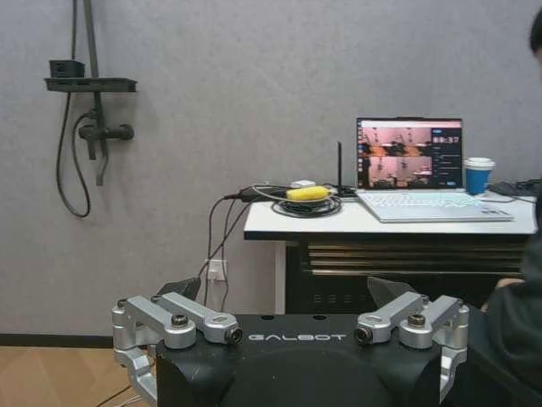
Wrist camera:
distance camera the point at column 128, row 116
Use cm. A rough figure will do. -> 128 cm.
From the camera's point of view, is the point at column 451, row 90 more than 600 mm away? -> Yes.
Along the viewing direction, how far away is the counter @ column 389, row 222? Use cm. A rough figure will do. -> 88 cm.
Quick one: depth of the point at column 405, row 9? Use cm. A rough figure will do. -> 117 cm.
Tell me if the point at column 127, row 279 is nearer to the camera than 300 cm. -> Yes.
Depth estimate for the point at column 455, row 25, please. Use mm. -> 1176 mm.
